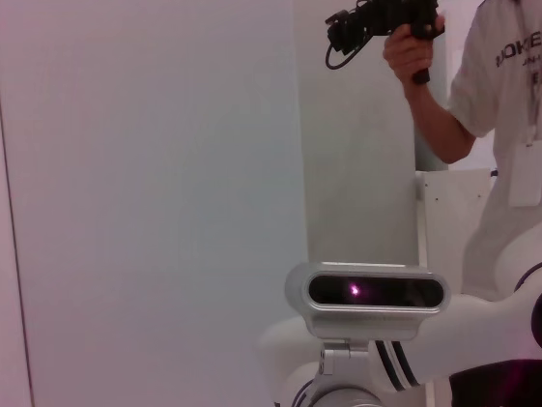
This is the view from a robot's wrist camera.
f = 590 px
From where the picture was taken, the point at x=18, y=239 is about 30.1 inches away.
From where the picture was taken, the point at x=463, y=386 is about 46.4 inches away.
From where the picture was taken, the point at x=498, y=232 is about 41.1 inches away.
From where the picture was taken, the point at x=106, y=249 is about 30.4 inches away.
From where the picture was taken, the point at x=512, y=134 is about 38.9 inches away.
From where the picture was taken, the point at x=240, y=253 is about 30.8 inches away.
